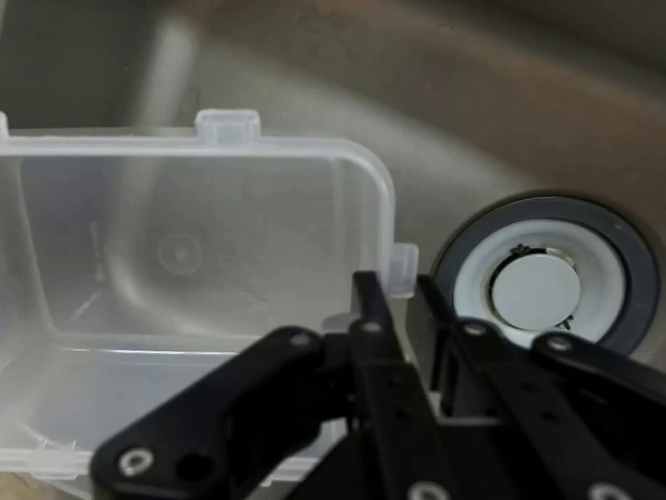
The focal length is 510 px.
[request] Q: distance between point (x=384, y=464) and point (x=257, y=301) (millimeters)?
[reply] 194 mm
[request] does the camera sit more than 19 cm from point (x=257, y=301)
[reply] yes
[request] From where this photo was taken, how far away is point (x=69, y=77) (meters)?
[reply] 0.321 m
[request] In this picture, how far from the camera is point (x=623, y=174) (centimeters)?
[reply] 40.4 cm
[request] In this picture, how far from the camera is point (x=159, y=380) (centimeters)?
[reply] 25.2 cm
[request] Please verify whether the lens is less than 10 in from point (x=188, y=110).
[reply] no
